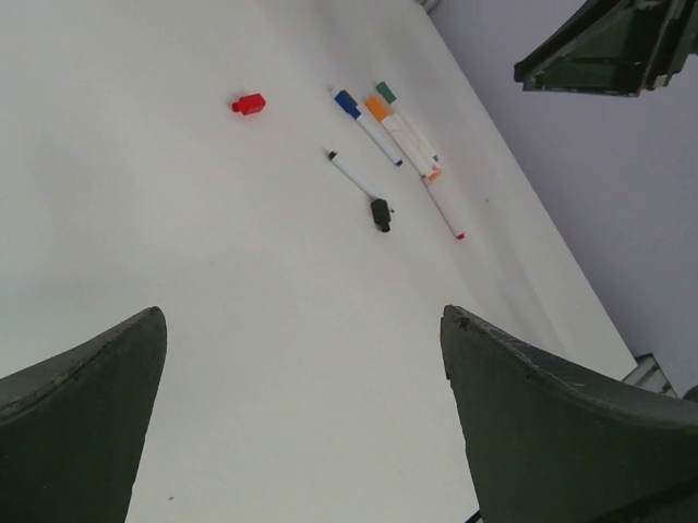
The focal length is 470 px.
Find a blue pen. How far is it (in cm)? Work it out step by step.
Position in the image: (345, 100)
Edges: (334, 89), (403, 162)
Size in the image = √((403 − 334)² + (162 − 89)²) = 100 px
True size ≈ 11.0 cm
Distance = focal length × true size ÷ size in the image = 470 × 11.0 ÷ 100 = 51.7 cm
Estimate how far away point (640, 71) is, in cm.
34.6
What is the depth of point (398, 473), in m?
0.329
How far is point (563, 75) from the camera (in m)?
0.359
